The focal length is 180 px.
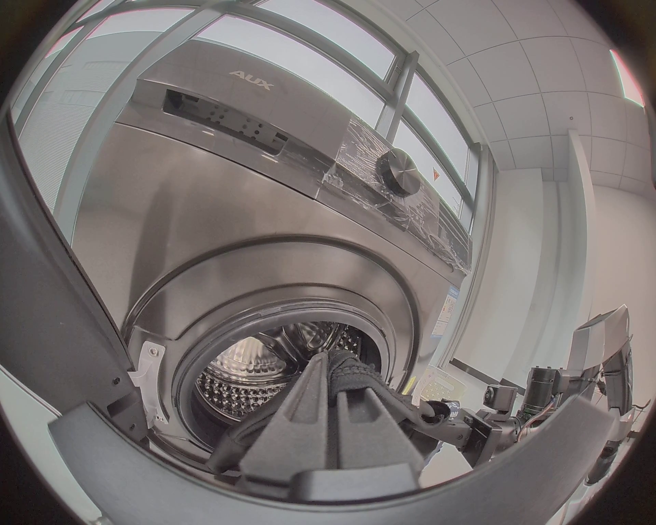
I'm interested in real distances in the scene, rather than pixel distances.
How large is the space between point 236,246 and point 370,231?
0.442ft

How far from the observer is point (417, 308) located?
261 millimetres

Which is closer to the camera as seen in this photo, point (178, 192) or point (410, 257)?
point (178, 192)

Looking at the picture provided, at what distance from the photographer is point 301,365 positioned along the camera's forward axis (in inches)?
21.03

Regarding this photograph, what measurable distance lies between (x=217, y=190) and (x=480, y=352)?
2630mm

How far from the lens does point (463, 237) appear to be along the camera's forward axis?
0.302 meters

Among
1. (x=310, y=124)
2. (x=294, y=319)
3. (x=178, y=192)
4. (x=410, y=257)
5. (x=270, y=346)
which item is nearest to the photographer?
(x=178, y=192)

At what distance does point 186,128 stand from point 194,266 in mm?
116

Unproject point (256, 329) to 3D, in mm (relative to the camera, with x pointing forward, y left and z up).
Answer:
(158, 69, -64)

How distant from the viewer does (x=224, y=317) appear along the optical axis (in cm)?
14.7

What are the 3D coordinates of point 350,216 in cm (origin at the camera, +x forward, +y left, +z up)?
(17.5, -2.3, 4.6)

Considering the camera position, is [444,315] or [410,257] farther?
[444,315]

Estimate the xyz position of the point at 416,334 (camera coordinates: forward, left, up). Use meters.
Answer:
(0.282, -0.157, -0.129)

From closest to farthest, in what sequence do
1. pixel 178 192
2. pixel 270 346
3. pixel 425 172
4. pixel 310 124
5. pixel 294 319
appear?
pixel 178 192 < pixel 310 124 < pixel 294 319 < pixel 270 346 < pixel 425 172

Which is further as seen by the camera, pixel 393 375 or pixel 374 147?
pixel 393 375

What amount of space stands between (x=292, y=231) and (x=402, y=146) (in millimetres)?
1496

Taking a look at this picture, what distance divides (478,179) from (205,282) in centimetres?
273.5

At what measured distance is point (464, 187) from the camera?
1658 millimetres

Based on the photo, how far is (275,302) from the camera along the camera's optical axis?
0.167 meters

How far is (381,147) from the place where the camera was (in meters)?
0.181

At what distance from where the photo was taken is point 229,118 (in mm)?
109

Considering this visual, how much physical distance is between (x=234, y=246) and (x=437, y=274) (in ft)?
0.965

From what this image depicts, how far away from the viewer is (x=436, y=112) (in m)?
1.296
